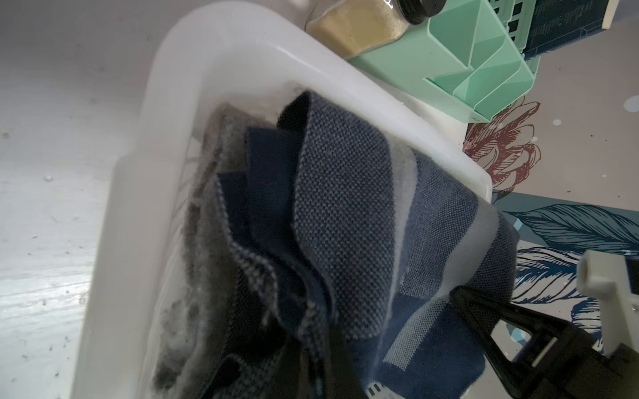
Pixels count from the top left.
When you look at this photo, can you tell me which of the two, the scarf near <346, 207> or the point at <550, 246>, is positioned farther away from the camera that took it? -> the point at <550, 246>
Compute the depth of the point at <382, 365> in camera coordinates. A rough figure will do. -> 198 mm
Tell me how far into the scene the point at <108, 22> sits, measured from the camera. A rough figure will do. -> 131 mm
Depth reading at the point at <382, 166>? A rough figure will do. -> 103 mm
